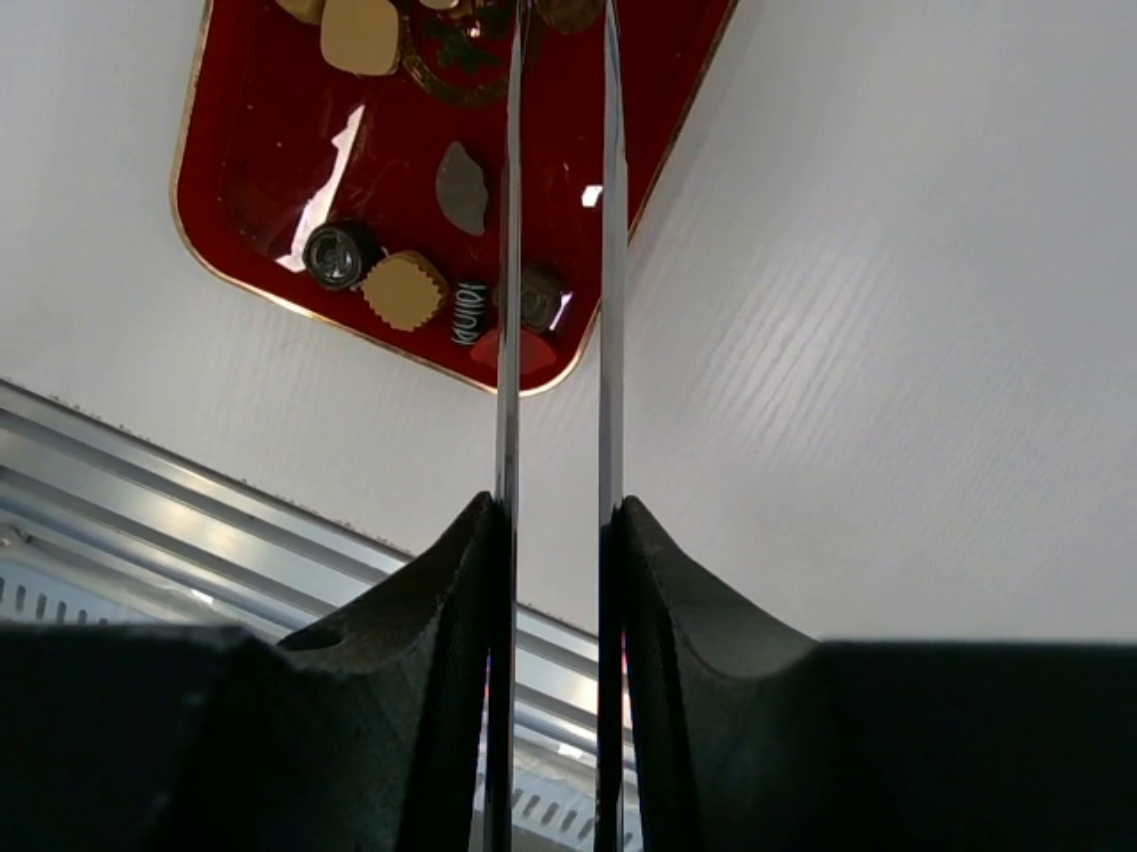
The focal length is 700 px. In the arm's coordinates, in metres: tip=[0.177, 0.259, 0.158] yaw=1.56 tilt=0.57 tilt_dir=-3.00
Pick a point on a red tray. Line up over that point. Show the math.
Red tray: at (281, 128)
Where the gripper would land: (598, 363)
Offset right in the picture ≈ -0.122 m
Offset up in the picture ≈ 0.090 m
Picture right, in the arm's axes = (cos(yaw), sin(yaw)) = (cos(1.56), sin(1.56)) = (0.011, 1.000)
Picture up, in the arm's axes = (-sin(yaw), cos(yaw)) = (-1.000, 0.011)
Move = offset right · picture right + offset up · picture up = -0.122 · (0.011, 1.000) + 0.090 · (-1.000, 0.011) = (-0.091, -0.121) m
New position = tip + move = (0.177, 0.259) + (-0.091, -0.121) = (0.086, 0.138) m
Length of the move = √((-0.091)² + (-0.121)²) = 0.151 m
Lined up to begin with (within 0.02 m)? 0.151 ≥ 0.02, so no
